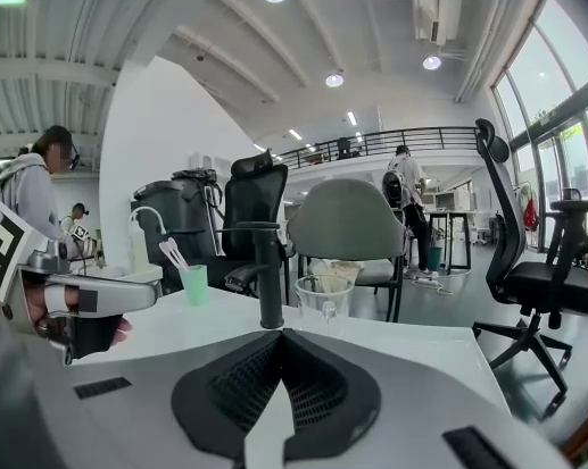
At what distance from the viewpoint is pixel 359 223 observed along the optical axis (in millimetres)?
556

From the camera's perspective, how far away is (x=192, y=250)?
40.25 inches

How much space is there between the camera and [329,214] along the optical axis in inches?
23.10

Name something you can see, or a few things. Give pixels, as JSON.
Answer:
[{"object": "clear glass", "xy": [316, 300]}]

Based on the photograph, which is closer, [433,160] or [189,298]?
[189,298]

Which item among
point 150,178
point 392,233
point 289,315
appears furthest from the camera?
point 150,178

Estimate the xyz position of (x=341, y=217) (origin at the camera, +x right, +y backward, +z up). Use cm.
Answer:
(16.1, -57.0, 5.8)

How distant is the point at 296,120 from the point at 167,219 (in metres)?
5.852

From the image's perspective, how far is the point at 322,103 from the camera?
4.903m

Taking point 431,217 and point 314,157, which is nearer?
point 431,217

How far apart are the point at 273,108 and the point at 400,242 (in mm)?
6414

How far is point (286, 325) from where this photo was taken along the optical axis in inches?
11.49

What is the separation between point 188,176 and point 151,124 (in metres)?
1.750

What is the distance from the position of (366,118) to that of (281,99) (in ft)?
9.375

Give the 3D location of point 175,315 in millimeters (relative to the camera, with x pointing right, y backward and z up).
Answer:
(-272, -321, -185)

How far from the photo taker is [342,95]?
4627 millimetres

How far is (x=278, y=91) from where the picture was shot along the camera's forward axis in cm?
484.2

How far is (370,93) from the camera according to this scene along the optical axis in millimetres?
4355
